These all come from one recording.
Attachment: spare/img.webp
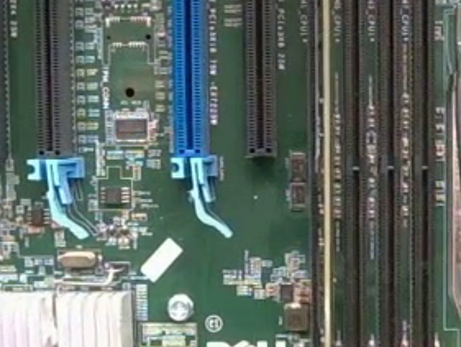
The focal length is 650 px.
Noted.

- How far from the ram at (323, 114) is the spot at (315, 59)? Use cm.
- 1.6 cm
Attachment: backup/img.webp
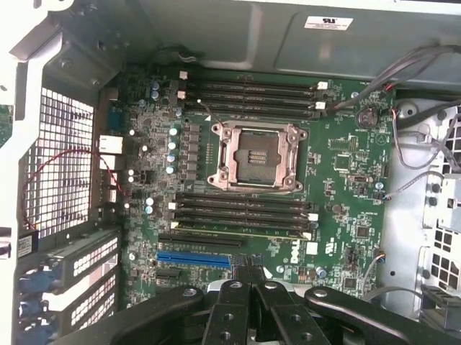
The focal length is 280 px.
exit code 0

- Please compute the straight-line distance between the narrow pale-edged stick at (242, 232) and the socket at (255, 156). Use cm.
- 8.5 cm
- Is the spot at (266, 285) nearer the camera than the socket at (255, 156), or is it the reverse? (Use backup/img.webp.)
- The spot at (266, 285)
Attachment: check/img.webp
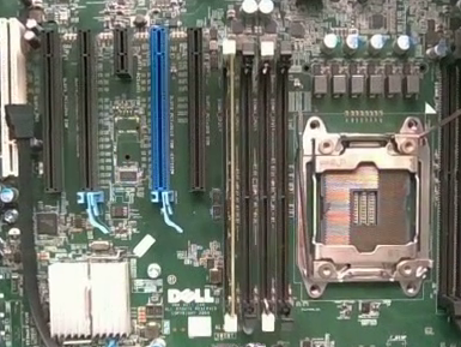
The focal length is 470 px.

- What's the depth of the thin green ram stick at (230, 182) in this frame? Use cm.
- 27.0 cm
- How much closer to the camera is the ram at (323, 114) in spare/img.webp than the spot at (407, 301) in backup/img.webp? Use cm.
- 13.2 cm
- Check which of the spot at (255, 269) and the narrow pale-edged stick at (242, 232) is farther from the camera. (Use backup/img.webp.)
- The narrow pale-edged stick at (242, 232)
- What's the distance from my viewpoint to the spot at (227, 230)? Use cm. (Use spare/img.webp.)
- 18.2 cm
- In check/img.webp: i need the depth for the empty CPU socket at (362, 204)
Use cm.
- 27.3 cm
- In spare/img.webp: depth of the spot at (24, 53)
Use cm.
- 20.3 cm
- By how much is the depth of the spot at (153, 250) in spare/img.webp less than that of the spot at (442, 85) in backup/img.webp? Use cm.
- 10.5 cm
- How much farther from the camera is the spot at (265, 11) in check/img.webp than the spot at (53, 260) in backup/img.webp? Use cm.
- 6.2 cm
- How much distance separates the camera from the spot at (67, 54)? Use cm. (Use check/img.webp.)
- 27.1 cm
